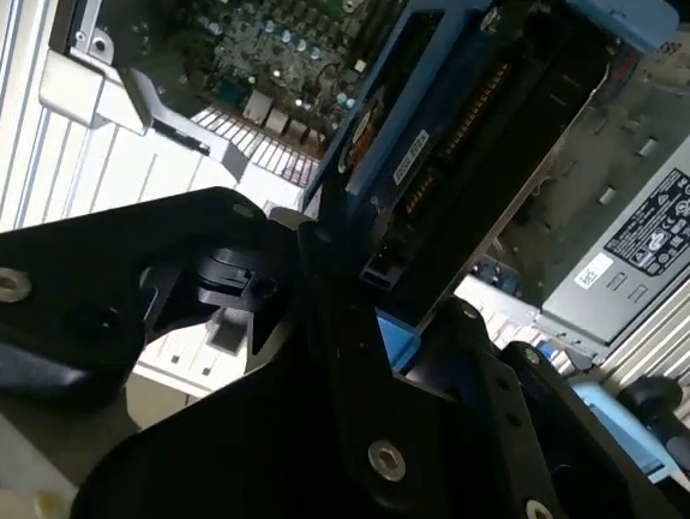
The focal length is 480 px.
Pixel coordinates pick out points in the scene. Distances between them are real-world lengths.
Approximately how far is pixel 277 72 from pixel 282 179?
14.4 cm

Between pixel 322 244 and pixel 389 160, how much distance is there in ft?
0.106

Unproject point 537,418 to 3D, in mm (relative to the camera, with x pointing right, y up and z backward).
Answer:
(42, -35, -103)

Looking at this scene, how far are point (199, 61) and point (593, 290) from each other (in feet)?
1.152

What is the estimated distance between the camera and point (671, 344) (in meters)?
0.548

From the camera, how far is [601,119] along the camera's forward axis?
1.167 feet

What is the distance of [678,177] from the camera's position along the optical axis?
282 mm

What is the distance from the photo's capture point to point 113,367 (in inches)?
2.52

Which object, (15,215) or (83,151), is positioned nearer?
(83,151)

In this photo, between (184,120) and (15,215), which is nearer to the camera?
(184,120)

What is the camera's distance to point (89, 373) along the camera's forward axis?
62 millimetres

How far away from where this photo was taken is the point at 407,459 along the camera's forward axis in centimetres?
6.6

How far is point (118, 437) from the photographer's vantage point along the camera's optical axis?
64 millimetres

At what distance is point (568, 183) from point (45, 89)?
0.356 m

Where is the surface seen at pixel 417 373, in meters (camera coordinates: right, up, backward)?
(0.017, -0.027, -0.114)

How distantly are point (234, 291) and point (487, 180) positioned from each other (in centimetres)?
6.0

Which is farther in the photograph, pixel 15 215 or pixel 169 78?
pixel 15 215

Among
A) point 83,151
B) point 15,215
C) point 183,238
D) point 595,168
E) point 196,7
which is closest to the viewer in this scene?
point 183,238

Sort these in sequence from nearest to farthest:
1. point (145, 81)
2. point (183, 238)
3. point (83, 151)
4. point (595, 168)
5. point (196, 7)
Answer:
point (183, 238), point (145, 81), point (595, 168), point (196, 7), point (83, 151)

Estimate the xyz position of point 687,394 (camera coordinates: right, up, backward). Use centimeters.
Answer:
(43.1, -17.0, -58.3)

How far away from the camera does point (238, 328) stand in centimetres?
53.7

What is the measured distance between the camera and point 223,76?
396 mm

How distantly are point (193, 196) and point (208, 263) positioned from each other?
0.052ft
